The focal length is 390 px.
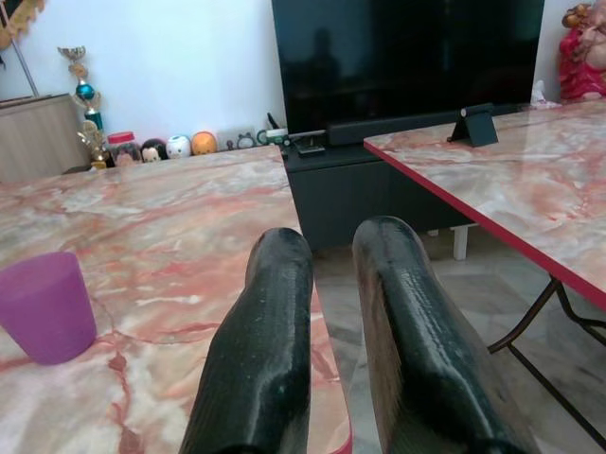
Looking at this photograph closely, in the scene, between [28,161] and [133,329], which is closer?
[133,329]

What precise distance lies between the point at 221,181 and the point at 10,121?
0.780 meters

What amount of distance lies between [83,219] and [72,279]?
38.0 cm

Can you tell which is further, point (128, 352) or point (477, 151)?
point (477, 151)

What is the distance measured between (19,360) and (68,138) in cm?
127.2

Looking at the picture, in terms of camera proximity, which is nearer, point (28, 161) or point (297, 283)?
point (297, 283)

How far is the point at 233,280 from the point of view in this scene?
1.337 feet

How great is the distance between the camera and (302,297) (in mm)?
73

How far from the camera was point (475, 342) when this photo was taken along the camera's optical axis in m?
0.061

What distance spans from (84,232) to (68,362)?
318mm

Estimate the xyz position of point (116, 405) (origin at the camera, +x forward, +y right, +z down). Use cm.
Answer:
(27.3, -13.7, 13.0)

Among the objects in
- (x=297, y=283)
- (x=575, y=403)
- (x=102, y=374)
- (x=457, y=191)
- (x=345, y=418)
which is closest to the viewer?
(x=297, y=283)

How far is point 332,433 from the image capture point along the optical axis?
236 millimetres

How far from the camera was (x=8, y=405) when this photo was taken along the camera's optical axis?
0.939 feet

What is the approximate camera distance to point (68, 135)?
136.6 centimetres

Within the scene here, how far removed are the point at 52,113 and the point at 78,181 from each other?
0.605 meters

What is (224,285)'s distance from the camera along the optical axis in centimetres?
40.2

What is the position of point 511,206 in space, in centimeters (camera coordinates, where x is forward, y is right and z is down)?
(48.7, 26.3, -2.5)

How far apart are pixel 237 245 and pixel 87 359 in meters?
0.207

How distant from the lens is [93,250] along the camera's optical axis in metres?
0.519

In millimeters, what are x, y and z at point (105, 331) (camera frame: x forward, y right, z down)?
(352, -187, 98)

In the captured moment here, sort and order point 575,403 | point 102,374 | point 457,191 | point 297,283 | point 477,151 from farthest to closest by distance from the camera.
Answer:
point 575,403, point 477,151, point 457,191, point 102,374, point 297,283

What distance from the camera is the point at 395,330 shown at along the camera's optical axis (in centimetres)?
6.4
